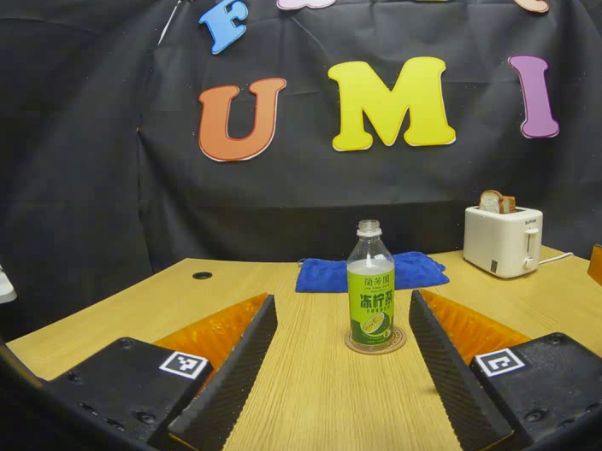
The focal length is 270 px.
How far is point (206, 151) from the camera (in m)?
0.737
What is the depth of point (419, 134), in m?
0.694
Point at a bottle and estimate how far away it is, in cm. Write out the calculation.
Pixel: (371, 286)
Edges: (347, 283), (394, 282)
Size in the image = sqrt((394 - 347)**2 + (283 - 282)**2) = 47 px
Real size ~ 5.3 cm
Distance = focal length * real size / size in the image = 270 * 5.3 / 47 = 30.4 cm
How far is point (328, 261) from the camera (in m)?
0.681
